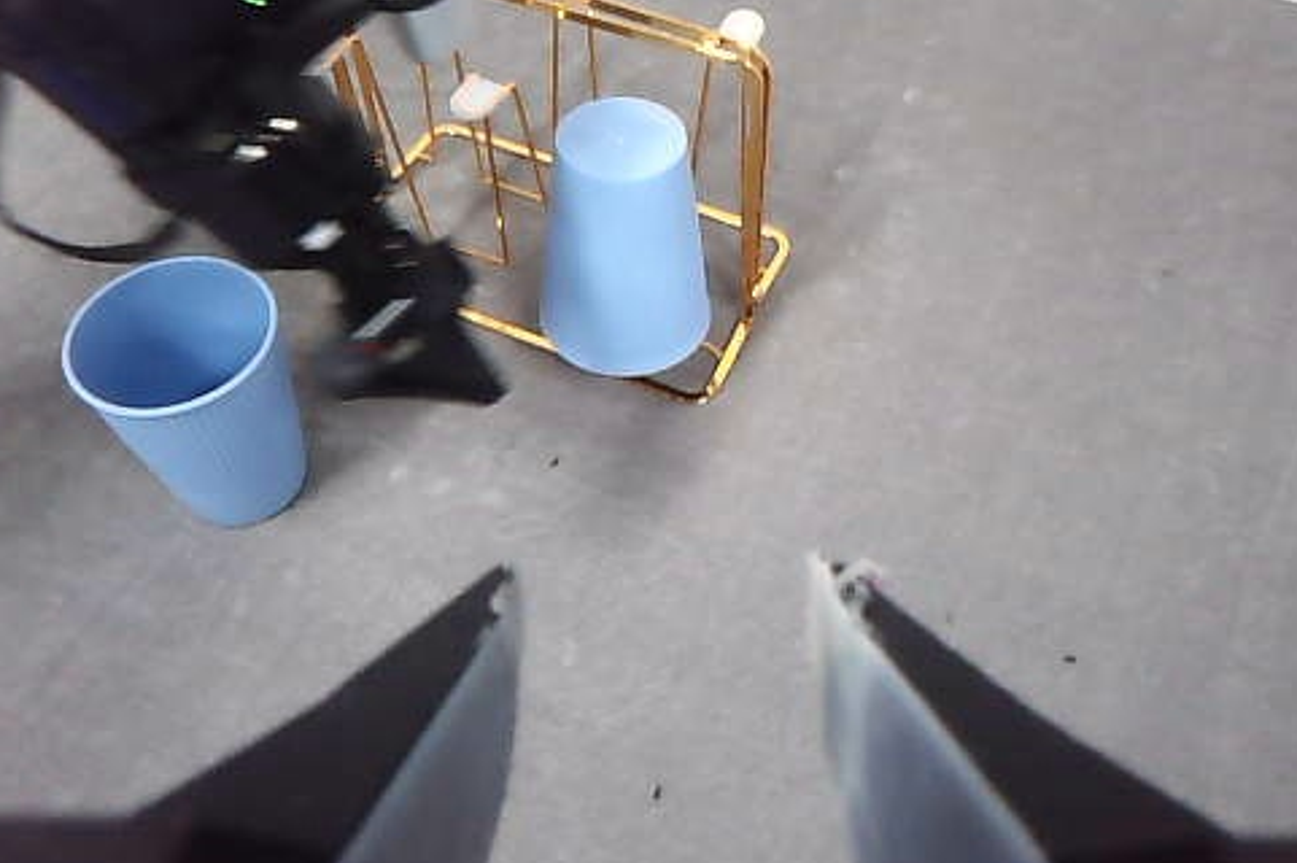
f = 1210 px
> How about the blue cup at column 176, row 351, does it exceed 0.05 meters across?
Yes.
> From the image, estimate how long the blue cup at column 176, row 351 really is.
About 0.115 meters.
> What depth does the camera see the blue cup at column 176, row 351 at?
About 0.540 meters.
